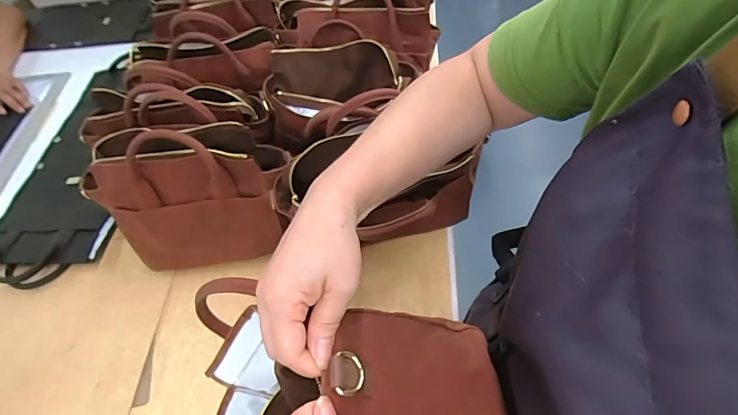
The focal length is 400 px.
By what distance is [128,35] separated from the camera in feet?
3.442

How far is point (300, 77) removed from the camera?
674mm

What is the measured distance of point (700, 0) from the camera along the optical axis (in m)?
0.182

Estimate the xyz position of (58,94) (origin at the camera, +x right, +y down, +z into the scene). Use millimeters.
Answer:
(-726, -264, 941)

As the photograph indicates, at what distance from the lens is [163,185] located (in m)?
0.534

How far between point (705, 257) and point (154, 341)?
650mm

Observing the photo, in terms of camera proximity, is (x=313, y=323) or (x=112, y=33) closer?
(x=313, y=323)

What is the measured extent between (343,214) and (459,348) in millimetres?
170

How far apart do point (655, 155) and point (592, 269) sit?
65mm

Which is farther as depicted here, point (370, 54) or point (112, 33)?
point (112, 33)

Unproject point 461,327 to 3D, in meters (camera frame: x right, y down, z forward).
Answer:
(0.087, 0.113, 0.377)

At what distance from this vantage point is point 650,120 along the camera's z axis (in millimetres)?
199

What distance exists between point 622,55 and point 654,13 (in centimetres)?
2.7

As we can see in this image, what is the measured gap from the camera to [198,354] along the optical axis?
581 mm

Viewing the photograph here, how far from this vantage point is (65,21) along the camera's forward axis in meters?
1.100

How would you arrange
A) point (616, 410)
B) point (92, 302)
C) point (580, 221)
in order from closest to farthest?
point (616, 410), point (580, 221), point (92, 302)

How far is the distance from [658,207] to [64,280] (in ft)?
2.655

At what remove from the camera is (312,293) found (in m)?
0.262

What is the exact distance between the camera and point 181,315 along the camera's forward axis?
0.610 metres

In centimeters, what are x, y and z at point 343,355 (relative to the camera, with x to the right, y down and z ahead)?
(-1.7, 10.0, 27.2)

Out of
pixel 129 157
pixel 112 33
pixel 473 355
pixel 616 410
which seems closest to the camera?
pixel 616 410

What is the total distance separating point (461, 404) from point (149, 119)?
531 millimetres

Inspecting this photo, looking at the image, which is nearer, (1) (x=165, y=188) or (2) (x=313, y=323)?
(2) (x=313, y=323)
